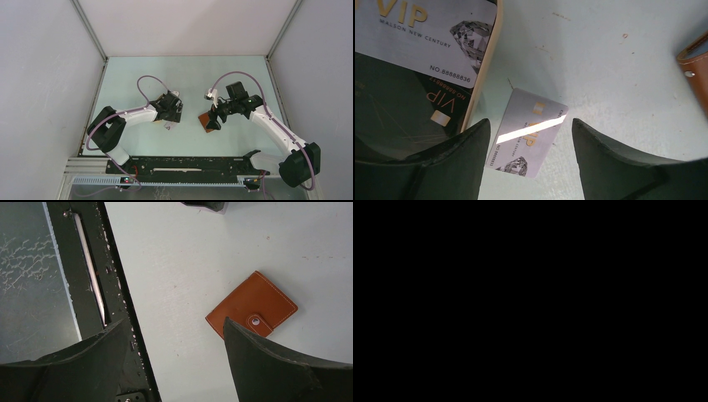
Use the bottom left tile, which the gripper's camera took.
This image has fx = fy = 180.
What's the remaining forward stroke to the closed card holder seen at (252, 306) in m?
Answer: Roughly 0.073 m.
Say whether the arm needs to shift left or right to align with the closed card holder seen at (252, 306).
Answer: Right.
